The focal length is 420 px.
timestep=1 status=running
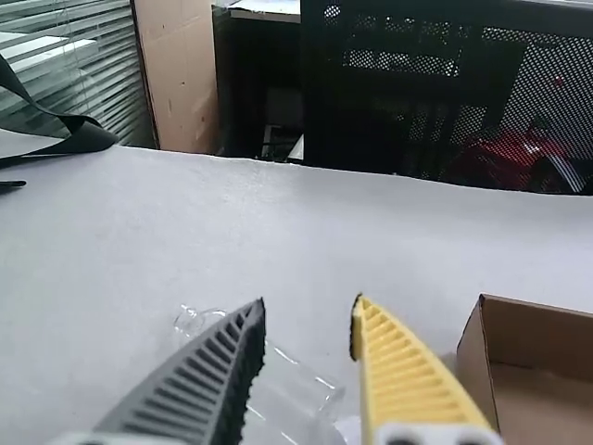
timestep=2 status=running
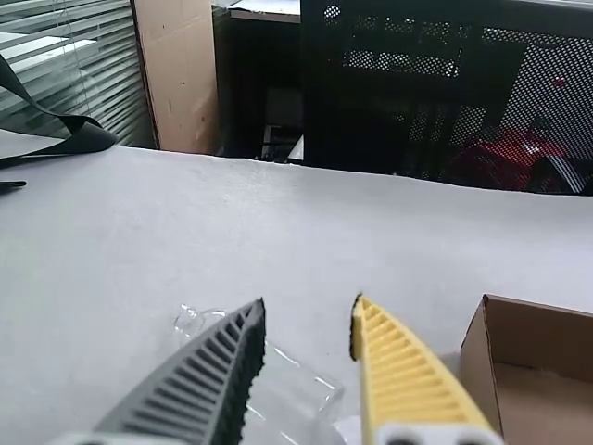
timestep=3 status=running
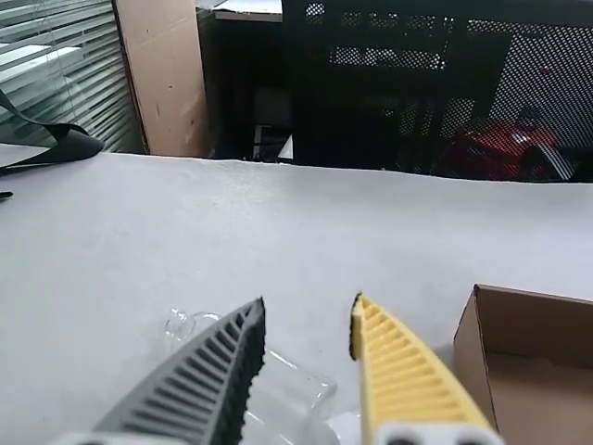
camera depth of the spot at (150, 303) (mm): 299
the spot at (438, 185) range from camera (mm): 450
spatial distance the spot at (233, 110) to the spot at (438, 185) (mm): 1230
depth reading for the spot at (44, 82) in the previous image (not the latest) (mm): 670
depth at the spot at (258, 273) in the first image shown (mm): 327
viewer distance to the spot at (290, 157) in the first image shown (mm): 722
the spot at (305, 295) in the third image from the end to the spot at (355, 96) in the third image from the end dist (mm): 329
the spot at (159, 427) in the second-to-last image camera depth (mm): 79
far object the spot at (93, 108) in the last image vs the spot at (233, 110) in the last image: spot at (233, 110) in the last image
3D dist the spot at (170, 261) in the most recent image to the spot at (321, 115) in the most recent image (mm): 327
